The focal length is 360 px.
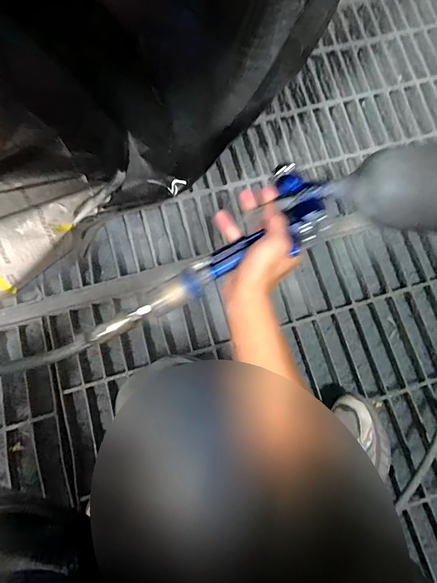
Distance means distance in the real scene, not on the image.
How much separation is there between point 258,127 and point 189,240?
309 millimetres

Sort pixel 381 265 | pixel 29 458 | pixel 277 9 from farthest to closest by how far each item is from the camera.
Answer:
pixel 381 265 > pixel 29 458 > pixel 277 9

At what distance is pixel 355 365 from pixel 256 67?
57.5 centimetres

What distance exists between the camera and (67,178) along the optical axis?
467mm

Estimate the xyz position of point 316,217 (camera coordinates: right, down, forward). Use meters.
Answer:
(0.111, -0.085, 0.402)

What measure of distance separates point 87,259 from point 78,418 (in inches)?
12.14

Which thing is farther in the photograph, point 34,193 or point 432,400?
point 432,400

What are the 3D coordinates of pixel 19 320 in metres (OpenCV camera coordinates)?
(-0.390, 0.054, 0.728)

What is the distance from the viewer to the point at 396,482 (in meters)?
0.707

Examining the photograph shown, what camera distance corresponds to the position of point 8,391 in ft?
2.352

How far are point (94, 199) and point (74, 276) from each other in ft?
0.884

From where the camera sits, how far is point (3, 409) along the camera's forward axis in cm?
70.6

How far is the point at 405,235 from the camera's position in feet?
2.592

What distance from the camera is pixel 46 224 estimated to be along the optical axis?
547mm

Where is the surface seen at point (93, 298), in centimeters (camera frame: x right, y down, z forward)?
(-25.4, 1.2, 74.9)

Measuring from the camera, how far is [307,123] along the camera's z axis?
2.695 feet

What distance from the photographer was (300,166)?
80.3cm

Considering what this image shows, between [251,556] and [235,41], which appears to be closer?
[251,556]

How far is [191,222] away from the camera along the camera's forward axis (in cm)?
78.7

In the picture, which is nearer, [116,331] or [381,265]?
[116,331]

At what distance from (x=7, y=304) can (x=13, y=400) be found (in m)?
0.183

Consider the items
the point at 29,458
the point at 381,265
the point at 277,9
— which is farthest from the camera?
the point at 381,265

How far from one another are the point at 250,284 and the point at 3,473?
23.97 inches
